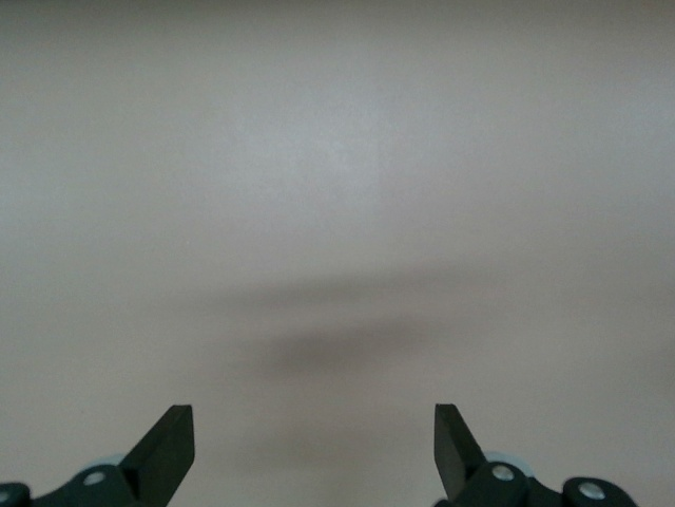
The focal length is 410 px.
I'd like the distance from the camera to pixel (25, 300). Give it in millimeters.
558 mm.
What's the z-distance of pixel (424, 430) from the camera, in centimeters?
59.7 cm.
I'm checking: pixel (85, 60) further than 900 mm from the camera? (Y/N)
N.
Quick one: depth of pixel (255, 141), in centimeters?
53.8 cm.
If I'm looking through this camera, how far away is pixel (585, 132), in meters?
0.546 m.
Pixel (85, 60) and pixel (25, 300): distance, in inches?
13.1 in.
